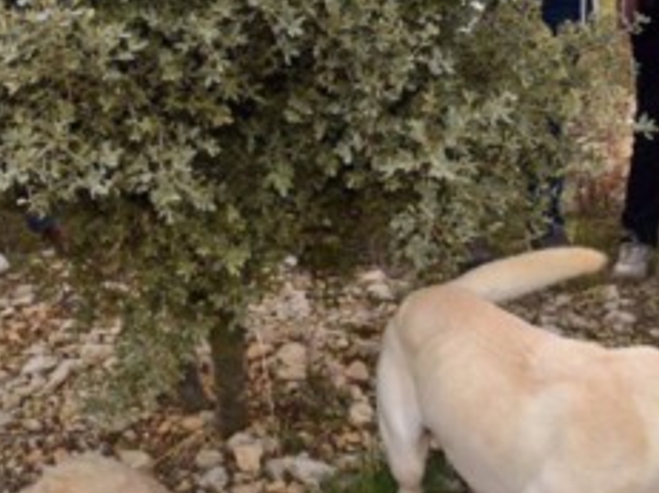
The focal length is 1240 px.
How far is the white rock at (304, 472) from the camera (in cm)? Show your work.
Edge pixels: (269, 460), (331, 477)
Physical span ≈ 25.7 cm
Span in the image = √((331 − 269)² + (477 − 460)²) = 64 px
Depth = focal length × physical span / span in the image = 1240 × 25.7 / 64 = 497.9 cm
